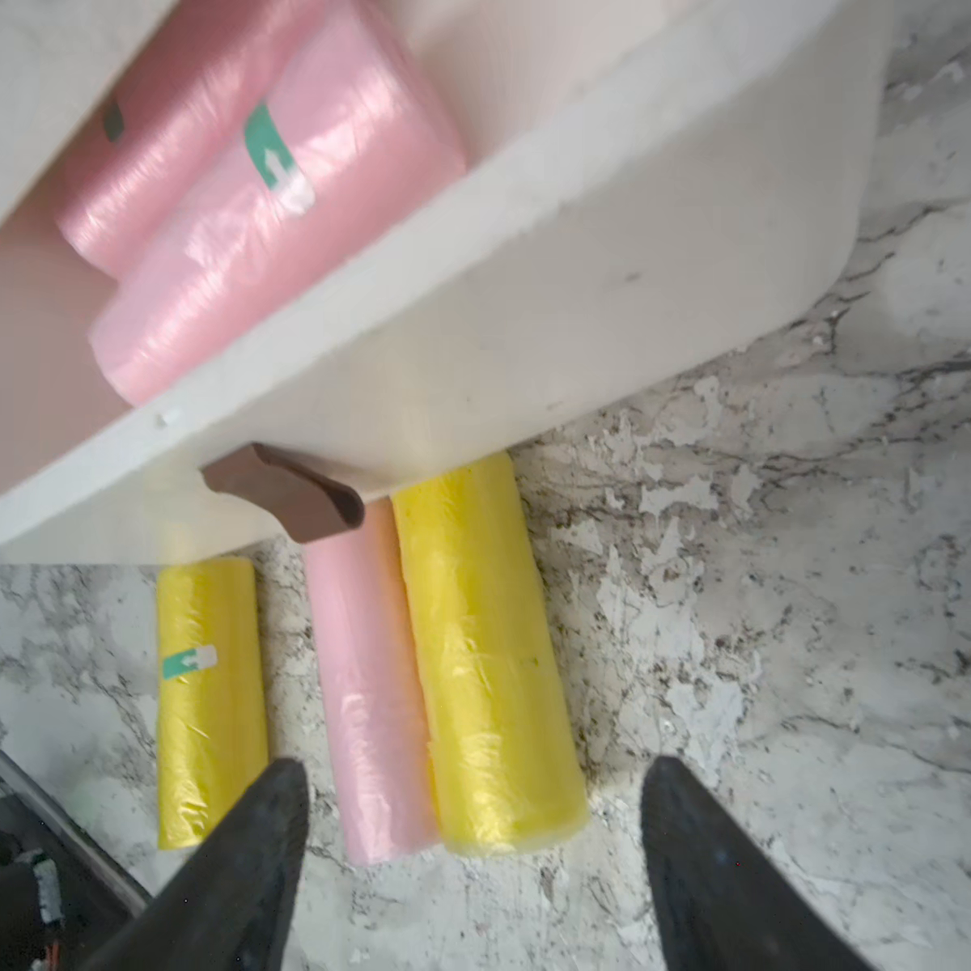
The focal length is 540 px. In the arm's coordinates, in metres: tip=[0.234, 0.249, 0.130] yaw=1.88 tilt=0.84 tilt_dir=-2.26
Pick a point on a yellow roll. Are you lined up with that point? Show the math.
Yellow roll: pixel (209, 699)
Spot straight below the gripper: (638, 699)
Offset right in the image ≈ -0.201 m
Offset up in the image ≈ -0.011 m
Image right, in the arm's axes = (cos(yaw), sin(yaw)) = (cos(1.88), sin(1.88)) = (-0.304, 0.953)
Image up, in the arm's axes = (-sin(yaw), cos(yaw)) = (-0.953, -0.304)
Move = offset right × image right + offset up × image up = -0.201 × (-0.304, 0.953) + (-0.011) × (-0.953, -0.304) = (0.072, -0.188) m
Goal = tip + move = (0.234, 0.249) + (0.072, -0.188) = (0.306, 0.061) m
Length of the move = √(0.072² + (-0.188)²) = 0.201 m
Lined up (within 0.02 m)? 0.201 ≥ 0.02, so no
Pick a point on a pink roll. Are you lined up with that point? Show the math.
Pink roll: pixel (372, 699)
Spot straight below the gripper: (638, 699)
Offset right in the image ≈ -0.091 m
Offset up in the image ≈ -0.002 m
Image right, in the arm's axes = (cos(yaw), sin(yaw)) = (cos(1.88), sin(1.88)) = (-0.304, 0.953)
Image up, in the arm's axes = (-sin(yaw), cos(yaw)) = (-0.953, -0.304)
Move = offset right × image right + offset up × image up = -0.091 × (-0.304, 0.953) + (-0.002) × (-0.953, -0.304) = (0.030, -0.086) m
Goal = tip + move = (0.234, 0.249) + (0.030, -0.086) = (0.264, 0.163) m
Length of the move = √(0.030² + (-0.086)²) = 0.091 m
Lined up (within 0.02 m)? 0.091 ≥ 0.02, so no
